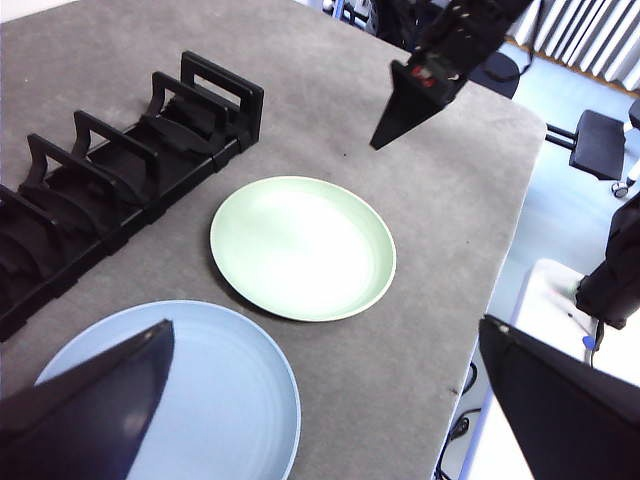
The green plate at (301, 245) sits 20.0 inches from the camera.
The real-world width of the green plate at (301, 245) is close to 8.0 inches.
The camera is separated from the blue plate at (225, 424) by 14.5 inches.
